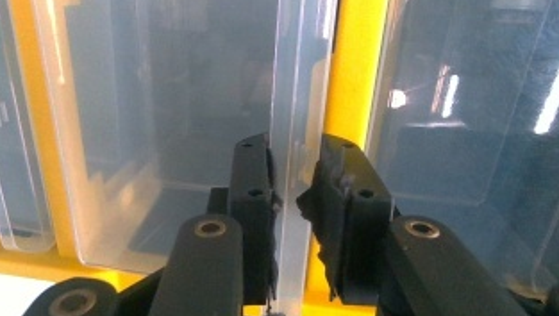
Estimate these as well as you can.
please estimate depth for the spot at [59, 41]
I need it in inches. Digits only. 4.5
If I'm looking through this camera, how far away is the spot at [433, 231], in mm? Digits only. 73
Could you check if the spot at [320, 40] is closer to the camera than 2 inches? no
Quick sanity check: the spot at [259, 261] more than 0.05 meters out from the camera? yes
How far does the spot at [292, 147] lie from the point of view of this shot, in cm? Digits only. 9.3
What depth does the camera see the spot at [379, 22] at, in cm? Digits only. 10.2
